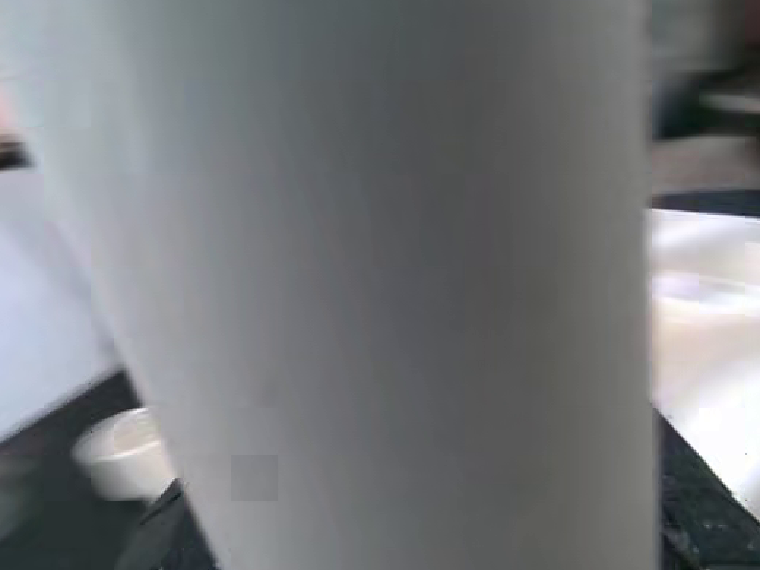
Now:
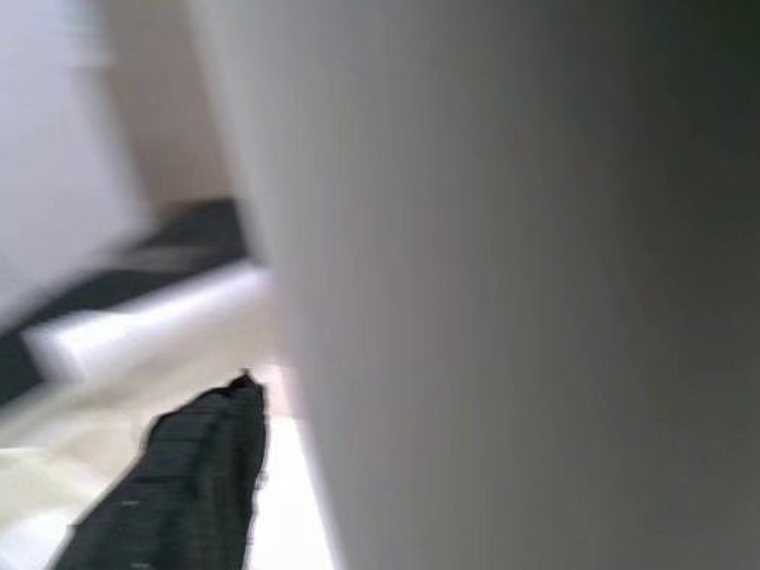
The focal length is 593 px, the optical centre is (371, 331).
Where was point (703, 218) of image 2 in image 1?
out of view
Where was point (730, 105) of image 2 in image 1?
out of view
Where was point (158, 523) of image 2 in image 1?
on the gripper
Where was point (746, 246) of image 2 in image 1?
out of view
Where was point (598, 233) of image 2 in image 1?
out of view
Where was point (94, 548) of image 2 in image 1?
on the gripper
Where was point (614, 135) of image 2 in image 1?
out of view
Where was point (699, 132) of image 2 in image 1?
out of view
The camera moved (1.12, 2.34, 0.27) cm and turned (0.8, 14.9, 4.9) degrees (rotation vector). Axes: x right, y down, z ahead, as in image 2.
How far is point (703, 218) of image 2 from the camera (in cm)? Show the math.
Same point in image 1: out of view, so can't triangulate
Estimated depth ~ 4.7 cm
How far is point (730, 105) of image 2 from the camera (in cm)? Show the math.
Same point in image 1: out of view, so can't triangulate
Estimated depth ~ 4.2 cm
